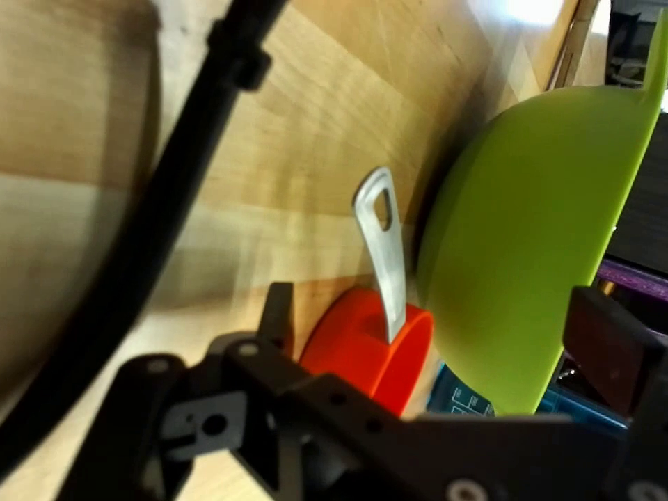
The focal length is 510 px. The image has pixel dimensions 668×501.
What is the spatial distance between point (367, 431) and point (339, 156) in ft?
0.371

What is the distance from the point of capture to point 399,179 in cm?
23.1

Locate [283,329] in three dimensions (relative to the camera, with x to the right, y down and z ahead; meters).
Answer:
(-0.013, 0.020, 0.128)

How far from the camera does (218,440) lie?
0.115 meters

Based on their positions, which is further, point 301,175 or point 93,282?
point 301,175

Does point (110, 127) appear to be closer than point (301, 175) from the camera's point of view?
Yes

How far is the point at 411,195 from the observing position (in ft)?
0.829

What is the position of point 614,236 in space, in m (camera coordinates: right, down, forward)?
(0.737, -0.036, 1.333)

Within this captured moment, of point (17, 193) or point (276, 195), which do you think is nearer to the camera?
point (17, 193)

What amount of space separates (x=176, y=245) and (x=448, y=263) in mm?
157

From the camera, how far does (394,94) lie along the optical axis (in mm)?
197

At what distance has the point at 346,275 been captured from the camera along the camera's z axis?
21.9 centimetres

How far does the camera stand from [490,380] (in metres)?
0.249

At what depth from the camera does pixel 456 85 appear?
25.2cm

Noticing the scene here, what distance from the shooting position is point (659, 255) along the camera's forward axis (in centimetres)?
128.3

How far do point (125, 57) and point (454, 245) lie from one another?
0.600ft

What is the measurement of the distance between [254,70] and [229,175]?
0.112 ft
